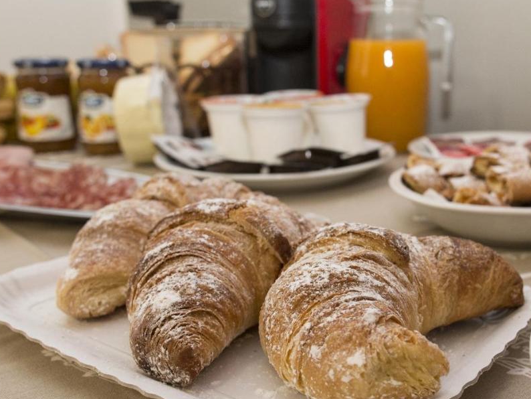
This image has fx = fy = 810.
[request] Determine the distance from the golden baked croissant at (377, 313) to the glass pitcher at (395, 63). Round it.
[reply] Approximately 62 centimeters.
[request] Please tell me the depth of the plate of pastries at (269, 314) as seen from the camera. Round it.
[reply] Approximately 42 centimeters.
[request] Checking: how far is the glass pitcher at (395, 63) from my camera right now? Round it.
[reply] Approximately 97 centimeters.
